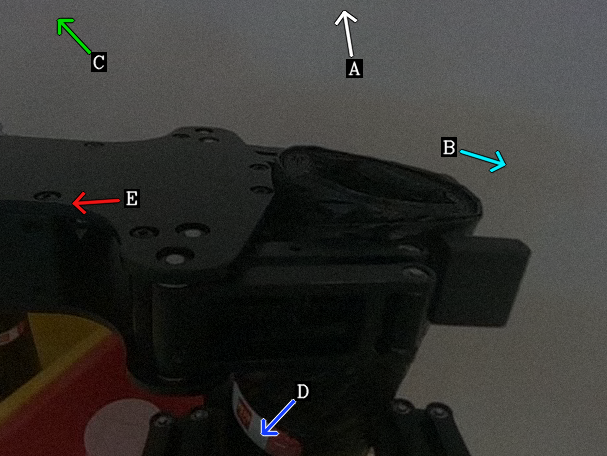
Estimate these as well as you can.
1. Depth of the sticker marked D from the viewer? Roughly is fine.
13 cm
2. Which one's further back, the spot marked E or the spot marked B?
the spot marked B
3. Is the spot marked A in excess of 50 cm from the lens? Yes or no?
no
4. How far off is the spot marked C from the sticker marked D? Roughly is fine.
29 cm
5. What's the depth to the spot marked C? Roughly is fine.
31 cm
